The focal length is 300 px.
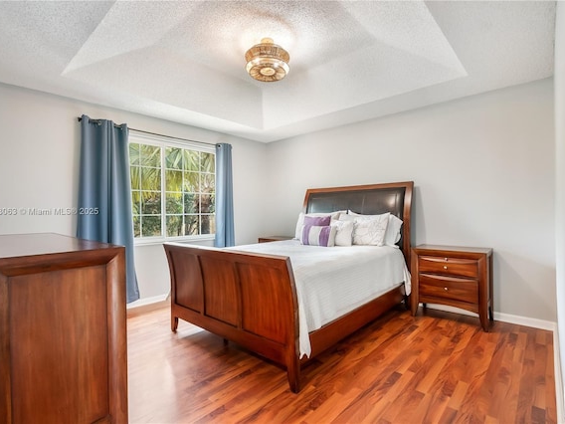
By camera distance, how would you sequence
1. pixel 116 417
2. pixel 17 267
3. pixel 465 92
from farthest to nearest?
pixel 465 92
pixel 116 417
pixel 17 267

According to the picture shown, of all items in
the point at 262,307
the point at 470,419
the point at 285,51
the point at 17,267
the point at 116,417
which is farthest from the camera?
the point at 285,51

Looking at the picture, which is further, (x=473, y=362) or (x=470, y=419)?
(x=473, y=362)

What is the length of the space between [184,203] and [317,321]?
288cm

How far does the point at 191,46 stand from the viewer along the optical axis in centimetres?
290

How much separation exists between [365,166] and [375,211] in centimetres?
70

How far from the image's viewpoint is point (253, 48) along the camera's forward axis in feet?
8.28

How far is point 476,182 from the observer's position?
323cm

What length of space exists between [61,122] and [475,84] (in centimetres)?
423

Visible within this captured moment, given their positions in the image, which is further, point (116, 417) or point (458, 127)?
point (458, 127)

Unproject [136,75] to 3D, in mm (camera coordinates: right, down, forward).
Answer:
(-1436, -1351, 3043)

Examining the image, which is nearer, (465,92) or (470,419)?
(470,419)

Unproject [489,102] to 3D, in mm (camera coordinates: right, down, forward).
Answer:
(2183, -1155, 3148)

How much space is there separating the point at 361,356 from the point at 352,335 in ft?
1.35

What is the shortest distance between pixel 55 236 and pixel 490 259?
145 inches

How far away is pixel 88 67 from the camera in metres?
2.78

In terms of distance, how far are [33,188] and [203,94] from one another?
77.3 inches

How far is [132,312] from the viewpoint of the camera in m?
3.61

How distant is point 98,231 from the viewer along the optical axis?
3.36m

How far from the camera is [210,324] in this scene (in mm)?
2599

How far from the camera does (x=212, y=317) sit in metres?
2.60

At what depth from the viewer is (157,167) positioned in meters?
4.03

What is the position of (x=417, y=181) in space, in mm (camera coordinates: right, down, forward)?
(1647, -369, 3673)
